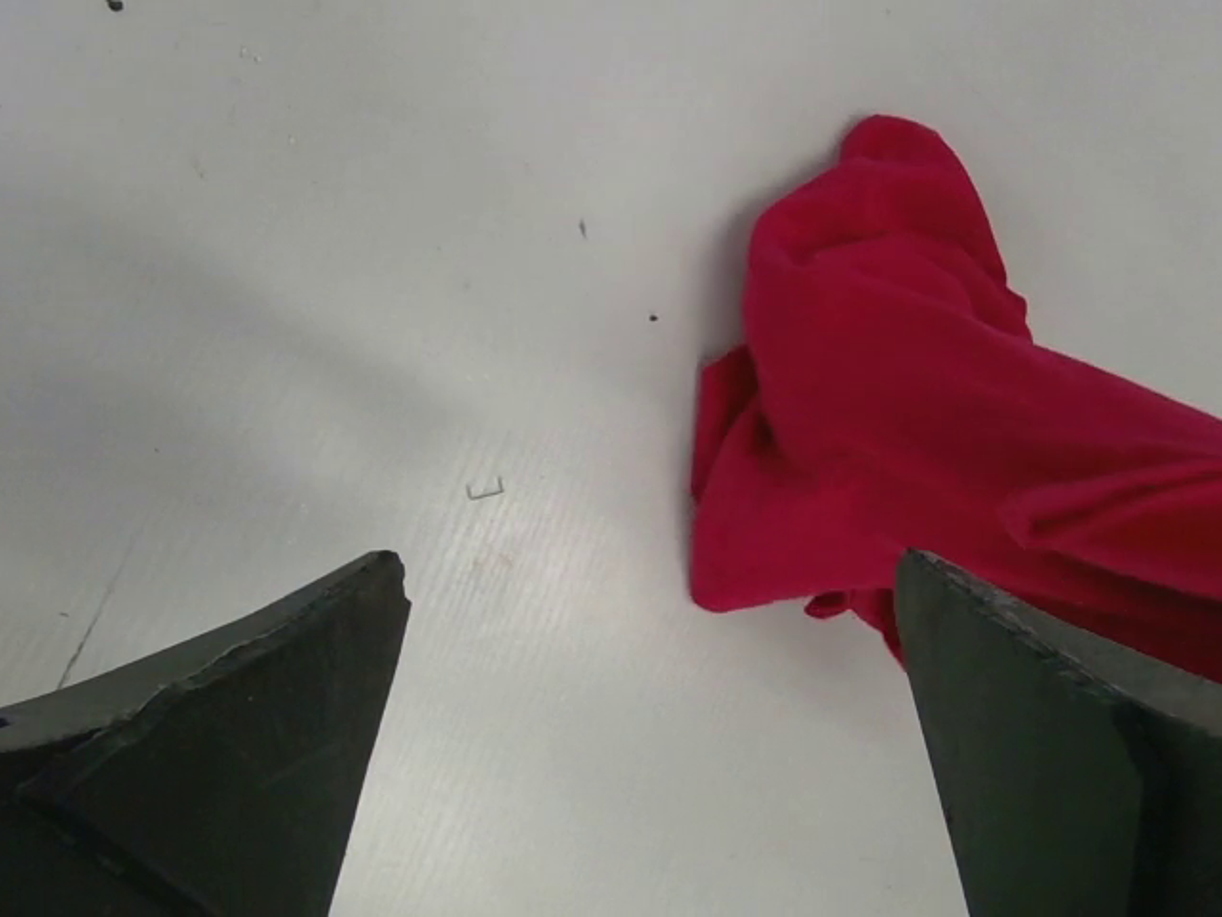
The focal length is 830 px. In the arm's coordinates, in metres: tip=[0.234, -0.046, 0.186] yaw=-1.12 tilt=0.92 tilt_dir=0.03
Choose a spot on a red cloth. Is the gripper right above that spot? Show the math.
Red cloth: pixel (902, 430)
Where the gripper would land: (417, 508)
Gap right in the picture ≈ 0.153 m
Gap up in the picture ≈ 0.029 m
Picture right, in the arm's axes = (cos(yaw), sin(yaw)) = (cos(-1.12), sin(-1.12)) = (0.436, -0.900)
Picture up, in the arm's axes = (-sin(yaw), cos(yaw)) = (0.900, 0.436)
Move = gap right × picture right + gap up × picture up = 0.153 × (0.436, -0.900) + 0.029 × (0.900, 0.436) = (0.093, -0.125) m
Goal = tip + move = (0.234, -0.046) + (0.093, -0.125) = (0.327, -0.171) m
Length of the move = √(0.093² + (-0.125)²) = 0.156 m
Lined up (within 0.02 m)? 0.156 ≥ 0.02, so no
